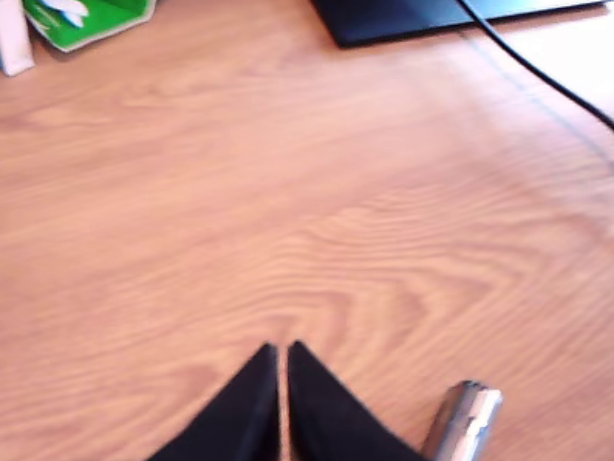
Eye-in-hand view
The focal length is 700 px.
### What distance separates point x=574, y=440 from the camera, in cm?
Approximately 25.6 cm.

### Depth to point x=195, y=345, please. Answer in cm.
The camera is 26.6 cm from point x=195, y=345.

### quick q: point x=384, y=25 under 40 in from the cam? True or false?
True.

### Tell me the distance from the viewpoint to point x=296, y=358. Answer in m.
Looks like 0.124 m.

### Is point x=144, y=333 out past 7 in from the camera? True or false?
True.

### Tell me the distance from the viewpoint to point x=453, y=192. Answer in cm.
33.1 cm.

